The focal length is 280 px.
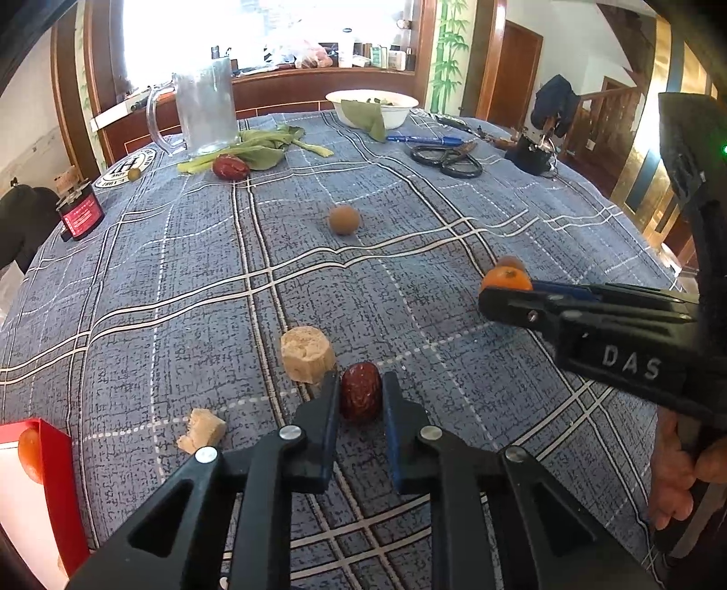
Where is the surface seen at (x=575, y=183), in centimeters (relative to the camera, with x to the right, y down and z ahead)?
(33.9, -19.7, 31.3)

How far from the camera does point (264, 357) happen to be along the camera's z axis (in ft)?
0.445

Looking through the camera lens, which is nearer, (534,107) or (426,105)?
(426,105)

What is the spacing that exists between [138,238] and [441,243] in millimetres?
269

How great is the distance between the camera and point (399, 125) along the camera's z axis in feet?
1.258

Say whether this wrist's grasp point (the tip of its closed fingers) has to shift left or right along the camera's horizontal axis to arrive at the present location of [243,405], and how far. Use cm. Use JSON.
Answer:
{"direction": "left", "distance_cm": 5.5}

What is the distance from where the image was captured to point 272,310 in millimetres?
155

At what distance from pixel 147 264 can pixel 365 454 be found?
0.208 m

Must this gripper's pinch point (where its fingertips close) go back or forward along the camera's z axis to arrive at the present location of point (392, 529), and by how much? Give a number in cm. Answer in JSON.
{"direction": "back", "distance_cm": 4.3}

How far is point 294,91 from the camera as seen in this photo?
643mm

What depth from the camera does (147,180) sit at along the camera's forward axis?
0.278 m

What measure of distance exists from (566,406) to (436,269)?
12.3cm

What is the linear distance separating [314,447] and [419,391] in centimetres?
7.2

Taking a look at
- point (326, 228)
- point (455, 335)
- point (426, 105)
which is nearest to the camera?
point (455, 335)

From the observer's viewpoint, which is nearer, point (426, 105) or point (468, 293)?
point (468, 293)

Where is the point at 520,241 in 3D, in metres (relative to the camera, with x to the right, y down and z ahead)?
(0.141, -0.058, 0.214)

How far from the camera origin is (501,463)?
6.0 centimetres

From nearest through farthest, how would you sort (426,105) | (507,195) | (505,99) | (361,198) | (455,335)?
(455,335) → (361,198) → (507,195) → (426,105) → (505,99)

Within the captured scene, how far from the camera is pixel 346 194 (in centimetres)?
23.8

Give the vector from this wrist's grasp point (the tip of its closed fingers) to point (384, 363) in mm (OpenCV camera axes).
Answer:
(12, -7, 8)

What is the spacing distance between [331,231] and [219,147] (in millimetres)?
238

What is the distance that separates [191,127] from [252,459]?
381 millimetres

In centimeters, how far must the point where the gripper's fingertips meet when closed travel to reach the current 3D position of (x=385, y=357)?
1.9

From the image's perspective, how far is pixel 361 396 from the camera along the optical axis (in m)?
0.109

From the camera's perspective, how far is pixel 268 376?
130 mm

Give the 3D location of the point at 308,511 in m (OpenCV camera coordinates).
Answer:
(-0.021, 0.084, 0.092)
